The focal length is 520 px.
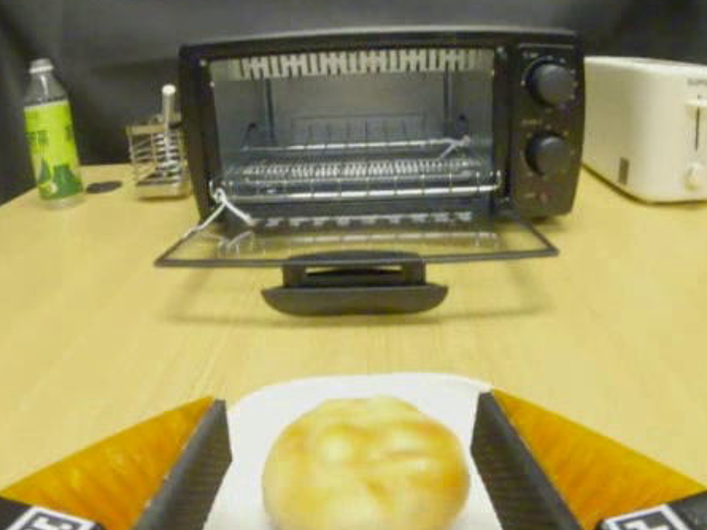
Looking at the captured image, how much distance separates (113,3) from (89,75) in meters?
0.149

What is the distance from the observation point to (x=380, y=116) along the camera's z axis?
0.619 meters

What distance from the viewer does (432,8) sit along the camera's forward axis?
711mm

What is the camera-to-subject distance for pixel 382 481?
0.139 metres

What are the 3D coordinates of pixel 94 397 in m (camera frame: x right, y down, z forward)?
(-0.139, 0.086, 0.249)

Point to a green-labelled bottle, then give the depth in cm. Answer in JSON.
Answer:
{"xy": [53, 132], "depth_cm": 53.1}

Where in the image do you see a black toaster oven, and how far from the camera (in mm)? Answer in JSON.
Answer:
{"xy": [382, 126], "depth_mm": 624}

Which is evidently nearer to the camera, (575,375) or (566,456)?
(566,456)

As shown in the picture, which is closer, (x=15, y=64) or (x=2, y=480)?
(x=2, y=480)

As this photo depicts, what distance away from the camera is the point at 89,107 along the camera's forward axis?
0.780m

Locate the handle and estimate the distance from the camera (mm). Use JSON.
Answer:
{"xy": [355, 284], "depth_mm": 311}

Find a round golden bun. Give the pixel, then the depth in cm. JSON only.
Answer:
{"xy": [366, 476], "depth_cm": 14.1}

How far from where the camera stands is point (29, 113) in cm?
51.2

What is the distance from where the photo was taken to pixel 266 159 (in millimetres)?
552

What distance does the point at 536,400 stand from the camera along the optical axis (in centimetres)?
23.8

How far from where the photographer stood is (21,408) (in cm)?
23.4

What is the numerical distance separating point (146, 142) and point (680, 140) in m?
0.596

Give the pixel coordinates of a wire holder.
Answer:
[158,153]

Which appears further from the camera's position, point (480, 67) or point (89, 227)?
point (89, 227)

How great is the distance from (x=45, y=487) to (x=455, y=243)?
37.5 cm

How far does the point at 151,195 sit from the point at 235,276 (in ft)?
0.972

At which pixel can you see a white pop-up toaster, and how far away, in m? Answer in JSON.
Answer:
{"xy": [656, 127], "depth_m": 0.438}

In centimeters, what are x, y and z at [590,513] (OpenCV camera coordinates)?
(4.7, 5.9, 8.6)
